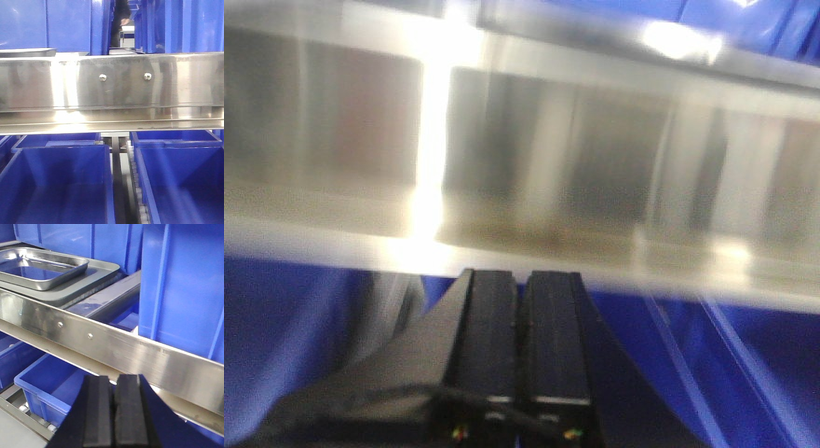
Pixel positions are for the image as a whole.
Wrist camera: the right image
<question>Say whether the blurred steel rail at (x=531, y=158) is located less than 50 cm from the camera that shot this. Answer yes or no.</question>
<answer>yes</answer>
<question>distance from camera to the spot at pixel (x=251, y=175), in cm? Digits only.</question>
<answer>21.5</answer>
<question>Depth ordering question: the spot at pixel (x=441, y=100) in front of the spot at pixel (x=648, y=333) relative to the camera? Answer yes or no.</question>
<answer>yes</answer>
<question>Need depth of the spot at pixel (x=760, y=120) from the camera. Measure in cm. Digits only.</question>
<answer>21.5</answer>
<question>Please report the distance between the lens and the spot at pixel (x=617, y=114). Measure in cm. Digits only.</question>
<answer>20.8</answer>
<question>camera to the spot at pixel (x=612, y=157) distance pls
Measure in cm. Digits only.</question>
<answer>21.7</answer>
